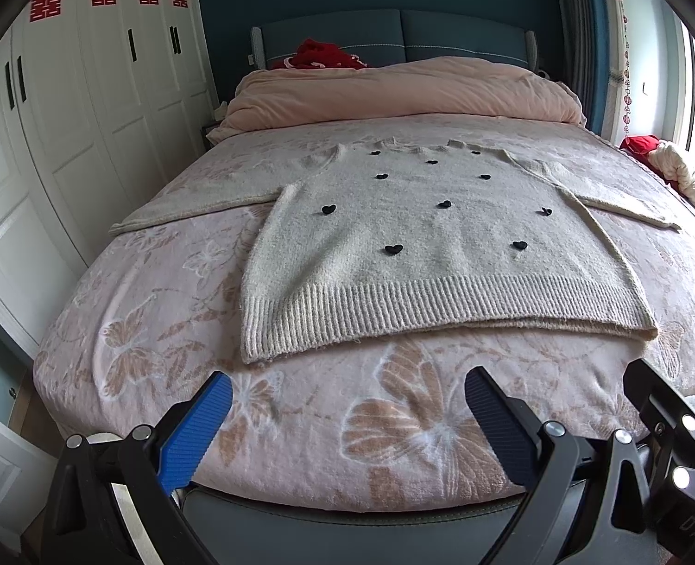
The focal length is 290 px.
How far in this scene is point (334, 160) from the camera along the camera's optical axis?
0.546 m

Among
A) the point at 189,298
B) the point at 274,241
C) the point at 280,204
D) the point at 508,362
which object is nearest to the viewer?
the point at 508,362

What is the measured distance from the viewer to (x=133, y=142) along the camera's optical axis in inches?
37.62

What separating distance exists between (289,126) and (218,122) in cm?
99.7

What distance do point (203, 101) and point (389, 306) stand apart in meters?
1.998

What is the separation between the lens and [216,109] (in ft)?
5.174

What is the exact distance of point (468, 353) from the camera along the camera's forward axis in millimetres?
211

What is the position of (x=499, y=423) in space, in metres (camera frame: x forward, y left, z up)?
(0.077, -0.051, -0.047)

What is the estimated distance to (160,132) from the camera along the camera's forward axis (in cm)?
113.3

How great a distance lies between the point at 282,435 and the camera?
0.181 m

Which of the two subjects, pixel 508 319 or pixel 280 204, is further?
pixel 280 204

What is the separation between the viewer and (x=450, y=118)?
0.846 m

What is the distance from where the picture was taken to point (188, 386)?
21.4cm

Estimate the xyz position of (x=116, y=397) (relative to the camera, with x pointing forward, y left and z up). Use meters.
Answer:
(0.198, 0.232, -0.113)

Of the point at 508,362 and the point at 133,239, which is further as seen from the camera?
the point at 133,239

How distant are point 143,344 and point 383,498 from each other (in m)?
0.276

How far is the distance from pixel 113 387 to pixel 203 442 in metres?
0.239
